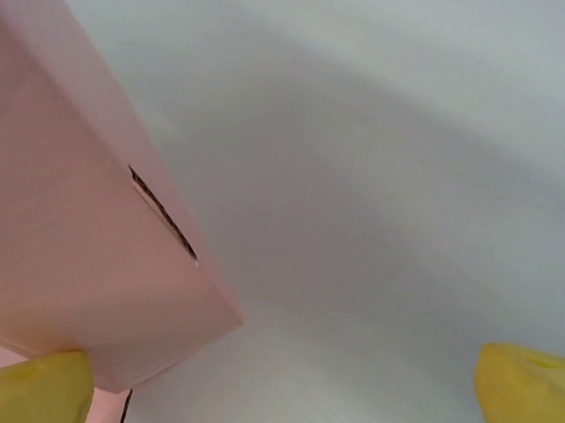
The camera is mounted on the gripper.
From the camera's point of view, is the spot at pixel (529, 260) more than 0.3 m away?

no

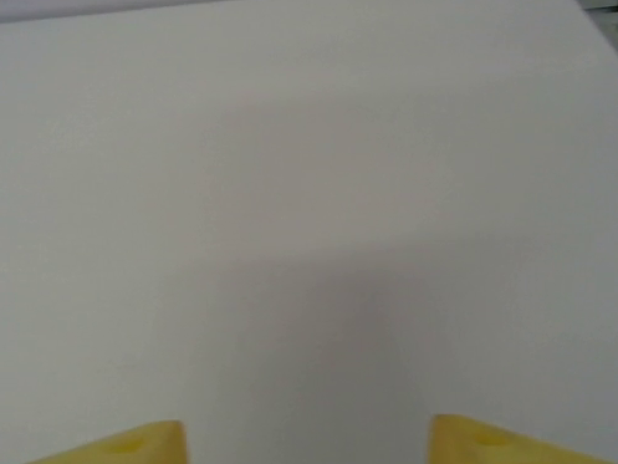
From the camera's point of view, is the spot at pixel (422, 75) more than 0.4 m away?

no

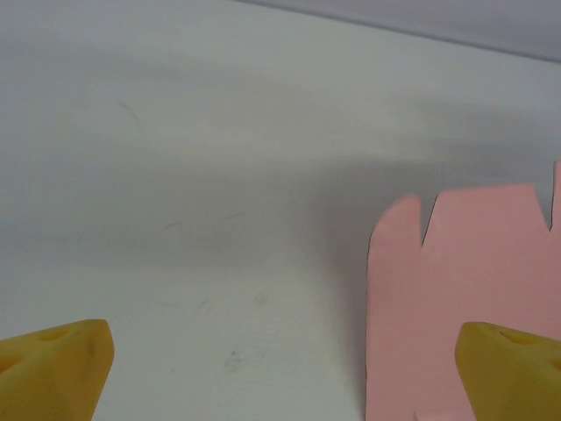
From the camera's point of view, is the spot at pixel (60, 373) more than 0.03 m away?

yes

